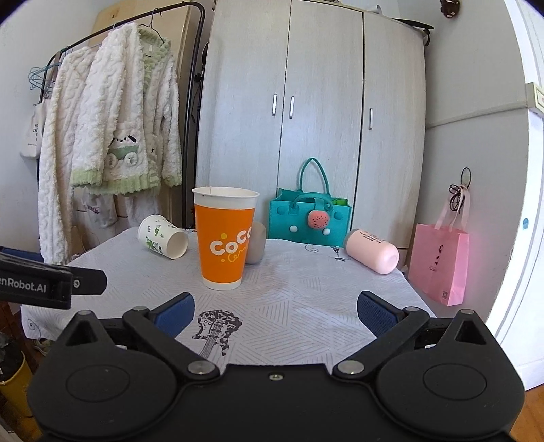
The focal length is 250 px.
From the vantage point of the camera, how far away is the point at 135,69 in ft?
2.00

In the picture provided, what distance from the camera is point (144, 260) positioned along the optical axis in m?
0.40

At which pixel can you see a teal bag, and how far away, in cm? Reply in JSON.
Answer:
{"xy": [309, 217], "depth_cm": 86.7}

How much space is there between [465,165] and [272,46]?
3.054 ft

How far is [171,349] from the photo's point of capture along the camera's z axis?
63mm

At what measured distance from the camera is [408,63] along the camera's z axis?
2.902ft

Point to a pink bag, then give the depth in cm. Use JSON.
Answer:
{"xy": [438, 261], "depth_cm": 79.5}

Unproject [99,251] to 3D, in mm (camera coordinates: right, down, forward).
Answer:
(-333, 27, 401)

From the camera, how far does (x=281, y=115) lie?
0.96 m

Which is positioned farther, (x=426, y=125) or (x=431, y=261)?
(x=426, y=125)

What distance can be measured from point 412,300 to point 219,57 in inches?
43.54

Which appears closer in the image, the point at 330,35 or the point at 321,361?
the point at 321,361

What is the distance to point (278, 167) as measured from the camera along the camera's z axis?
102.7 cm

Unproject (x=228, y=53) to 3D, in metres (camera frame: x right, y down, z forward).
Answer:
(-0.195, -0.784, 0.864)

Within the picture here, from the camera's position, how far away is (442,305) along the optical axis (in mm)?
797

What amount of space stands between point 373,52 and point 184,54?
0.92 meters

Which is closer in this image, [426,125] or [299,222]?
[299,222]

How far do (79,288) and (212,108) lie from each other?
1.00 m

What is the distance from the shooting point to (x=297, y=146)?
100.3 centimetres
